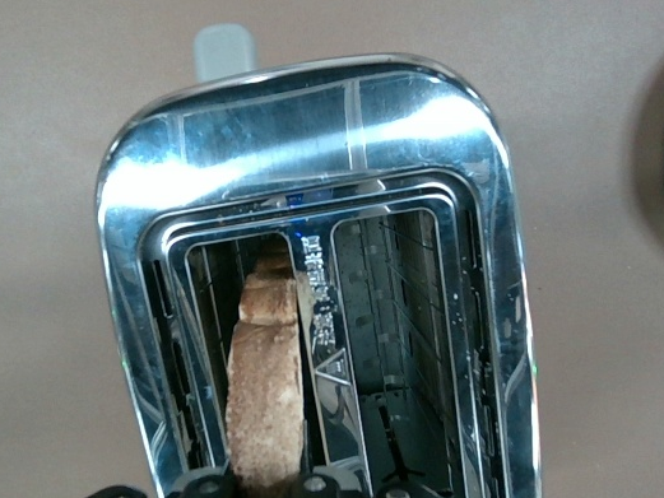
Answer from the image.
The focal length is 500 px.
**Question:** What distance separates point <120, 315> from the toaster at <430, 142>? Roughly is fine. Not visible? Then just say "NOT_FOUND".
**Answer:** Approx. 12 cm.

